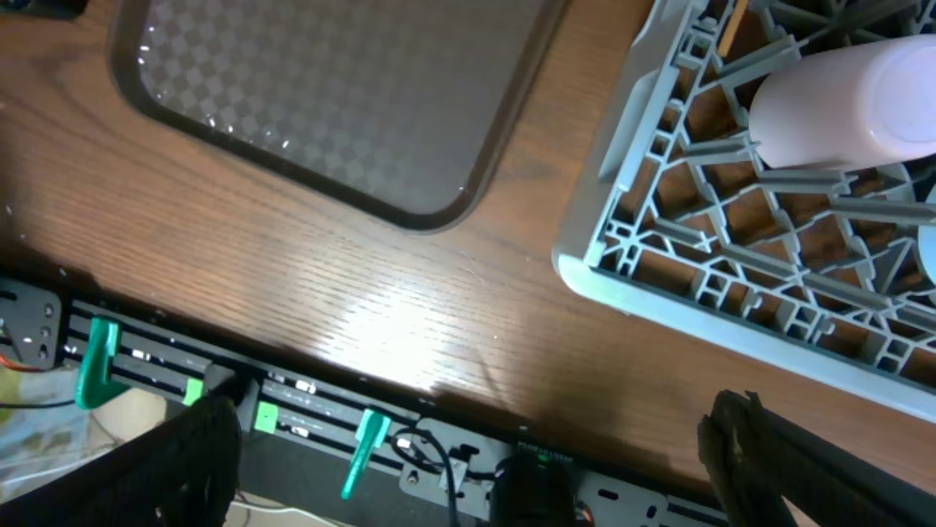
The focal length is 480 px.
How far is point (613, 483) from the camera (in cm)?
35.2
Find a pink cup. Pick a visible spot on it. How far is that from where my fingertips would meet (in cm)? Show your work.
Where the fingertips would meet: at (462, 435), depth ≈ 9.5 cm
Pink cup: at (865, 95), depth ≈ 22.6 cm
Ahead = object depth − fingertip depth = 22.6 − 9.5 = 13.1 cm
Right of the fingertips ≈ 19.3 cm
Down from the fingertips ≈ -11.4 cm
Distance = √(ahead² + right² + down²) = √(13.1² + 19.3² + (-11.4)²) = 26.0 cm
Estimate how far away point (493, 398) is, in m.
0.38
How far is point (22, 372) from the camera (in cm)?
38.3
